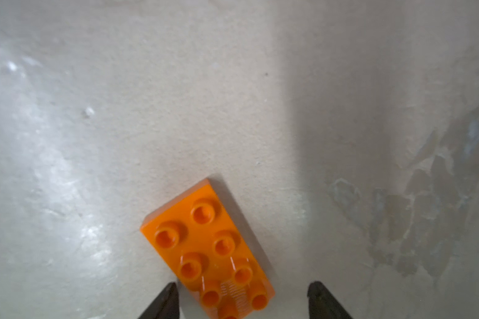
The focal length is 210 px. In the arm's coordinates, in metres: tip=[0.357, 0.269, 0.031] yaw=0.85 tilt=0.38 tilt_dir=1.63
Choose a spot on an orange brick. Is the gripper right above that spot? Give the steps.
Orange brick: pixel (190, 231)
Going straight down, the gripper lands at: (244, 294)
Gap right in the image ≈ -0.023 m
Gap up in the image ≈ 0.032 m
Image right, in the arm's axes = (cos(yaw), sin(yaw)) = (cos(0.85), sin(0.85)) = (0.660, 0.751)
Image up, in the arm's axes = (-sin(yaw), cos(yaw)) = (-0.751, 0.660)
Move = gap right · image right + gap up · image up = -0.023 · (0.660, 0.751) + 0.032 · (-0.751, 0.660) = (-0.039, 0.004) m
Goal = tip + move = (0.357, 0.269) + (-0.039, 0.004) = (0.318, 0.273) m
Distance to move = √((-0.039)² + 0.004²) = 0.039 m
Lined up (within 0.02 m)? 0.039 ≥ 0.02, so no
